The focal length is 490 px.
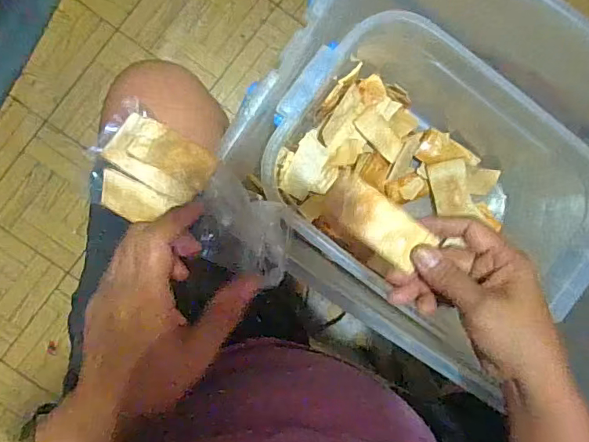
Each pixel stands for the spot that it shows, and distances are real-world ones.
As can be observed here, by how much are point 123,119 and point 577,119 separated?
50.2 centimetres

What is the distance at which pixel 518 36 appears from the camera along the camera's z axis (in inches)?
19.06

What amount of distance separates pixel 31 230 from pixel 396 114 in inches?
28.39

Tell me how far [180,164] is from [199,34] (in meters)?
0.624

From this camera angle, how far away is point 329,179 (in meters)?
0.607

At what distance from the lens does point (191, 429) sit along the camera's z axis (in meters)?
0.287

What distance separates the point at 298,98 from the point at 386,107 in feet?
0.634

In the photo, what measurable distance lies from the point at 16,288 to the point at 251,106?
743mm

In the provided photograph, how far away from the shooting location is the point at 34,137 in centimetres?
92.2

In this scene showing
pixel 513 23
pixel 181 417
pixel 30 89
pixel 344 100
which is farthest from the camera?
pixel 30 89

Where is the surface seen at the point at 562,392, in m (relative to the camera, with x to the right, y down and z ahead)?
(0.172, 0.110, 0.311)

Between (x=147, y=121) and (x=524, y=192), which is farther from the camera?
(x=524, y=192)

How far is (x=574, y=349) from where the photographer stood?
58.4cm

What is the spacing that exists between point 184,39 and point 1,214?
1.574ft

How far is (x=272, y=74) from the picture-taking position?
41.6 cm

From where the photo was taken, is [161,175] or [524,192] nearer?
[161,175]

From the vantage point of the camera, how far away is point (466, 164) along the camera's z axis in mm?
625

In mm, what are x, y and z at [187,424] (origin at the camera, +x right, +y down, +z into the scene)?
(-63, 121, 288)

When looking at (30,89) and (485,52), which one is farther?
(30,89)

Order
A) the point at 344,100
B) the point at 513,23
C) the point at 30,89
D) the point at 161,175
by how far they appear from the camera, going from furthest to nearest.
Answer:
the point at 30,89
the point at 344,100
the point at 513,23
the point at 161,175

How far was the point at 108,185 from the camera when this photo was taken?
1.310ft

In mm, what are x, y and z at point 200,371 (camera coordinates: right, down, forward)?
(-58, 93, 300)

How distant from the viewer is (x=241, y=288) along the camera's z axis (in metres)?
0.315
